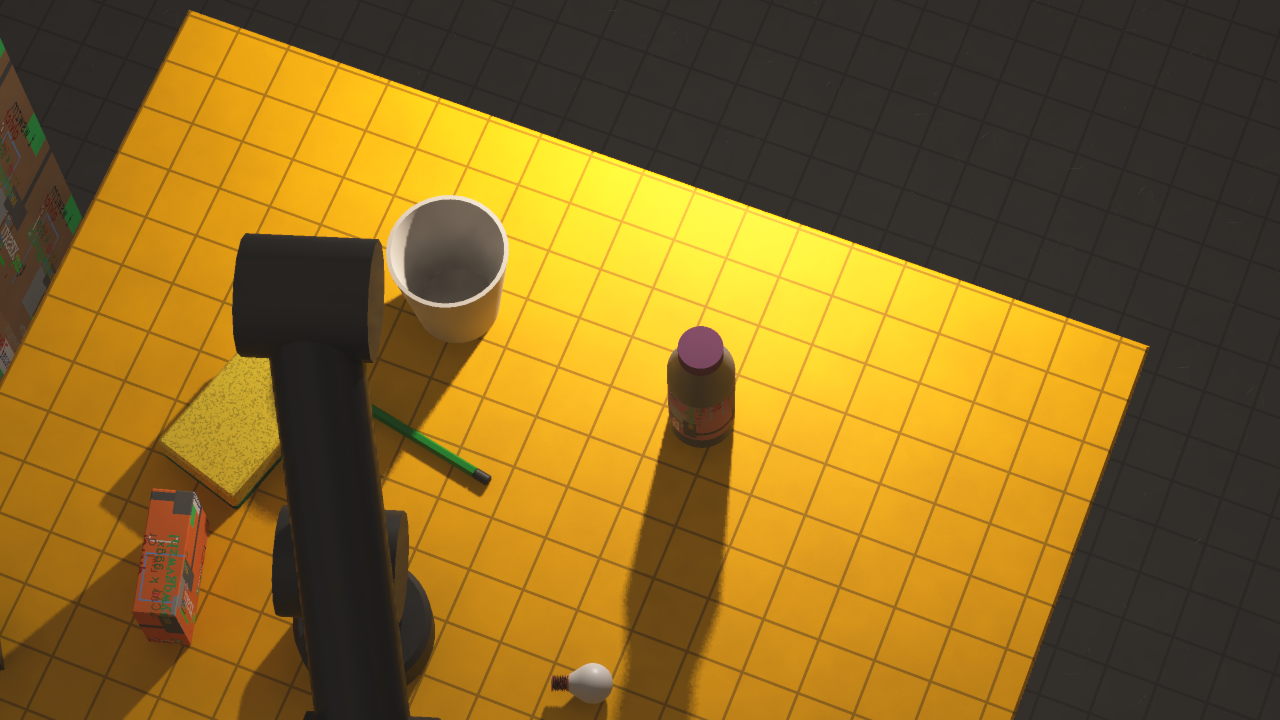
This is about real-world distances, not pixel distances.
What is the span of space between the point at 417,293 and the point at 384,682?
467 mm

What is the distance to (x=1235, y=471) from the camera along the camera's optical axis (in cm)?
285.2

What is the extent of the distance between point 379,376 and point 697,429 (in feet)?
0.755

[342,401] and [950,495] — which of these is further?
[950,495]

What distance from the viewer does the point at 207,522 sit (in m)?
2.137

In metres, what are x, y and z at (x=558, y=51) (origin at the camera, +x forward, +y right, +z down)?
(3.029, -0.079, -0.297)

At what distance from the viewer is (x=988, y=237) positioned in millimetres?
2945

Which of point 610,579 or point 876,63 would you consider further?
point 876,63

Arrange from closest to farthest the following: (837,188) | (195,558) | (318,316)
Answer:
(318,316) < (195,558) < (837,188)

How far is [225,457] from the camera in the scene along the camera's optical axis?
213.3 cm

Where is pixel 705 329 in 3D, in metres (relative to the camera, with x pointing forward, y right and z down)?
(2.053, 0.043, -0.020)

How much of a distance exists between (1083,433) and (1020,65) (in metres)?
0.921

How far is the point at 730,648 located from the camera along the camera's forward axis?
210.4 centimetres

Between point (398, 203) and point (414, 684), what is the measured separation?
35.4cm

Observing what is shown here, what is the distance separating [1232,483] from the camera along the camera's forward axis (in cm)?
284.8

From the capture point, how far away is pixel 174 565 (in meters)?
2.065

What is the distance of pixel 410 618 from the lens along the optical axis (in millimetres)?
2081
